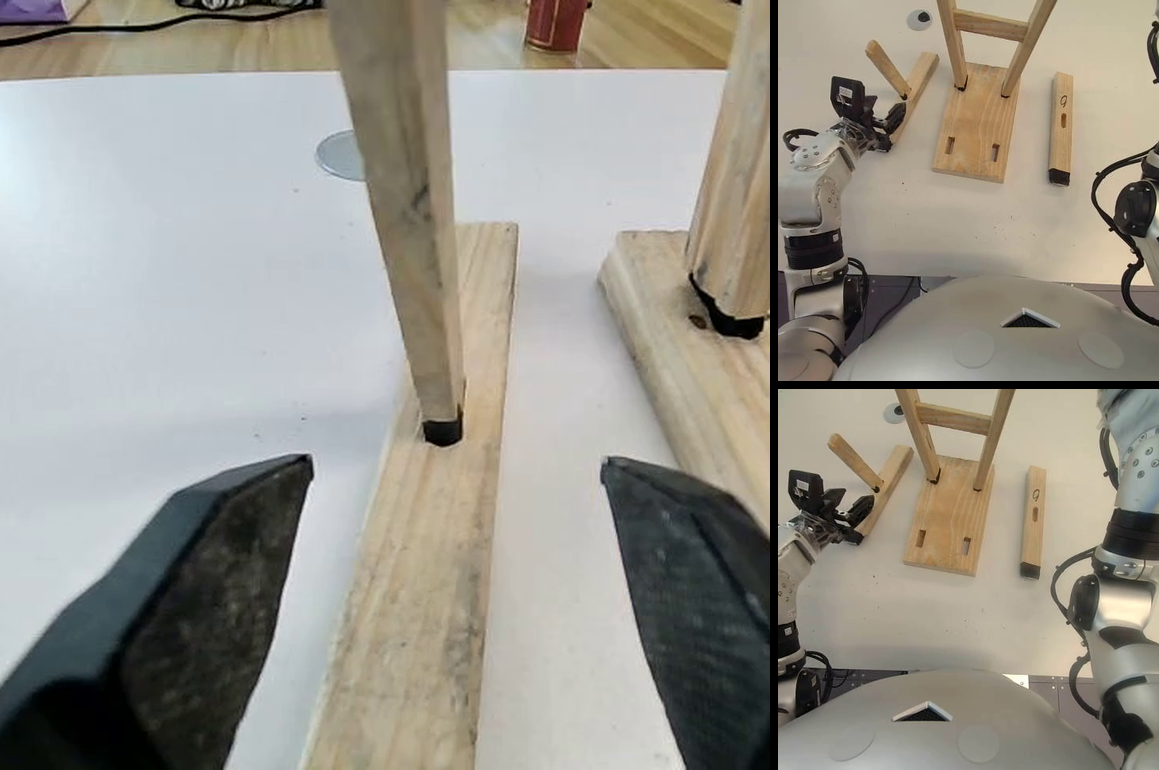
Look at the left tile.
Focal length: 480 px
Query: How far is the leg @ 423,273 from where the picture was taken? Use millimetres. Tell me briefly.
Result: Close to 101mm.
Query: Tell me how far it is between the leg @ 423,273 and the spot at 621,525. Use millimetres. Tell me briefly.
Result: I'd say 62mm.
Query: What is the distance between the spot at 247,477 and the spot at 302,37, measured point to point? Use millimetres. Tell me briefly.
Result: Best guess: 516mm.
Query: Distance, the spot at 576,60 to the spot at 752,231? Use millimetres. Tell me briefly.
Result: I get 414mm.
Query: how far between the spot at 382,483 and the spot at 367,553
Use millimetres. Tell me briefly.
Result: About 21mm.
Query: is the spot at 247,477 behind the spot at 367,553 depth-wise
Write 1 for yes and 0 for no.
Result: 0
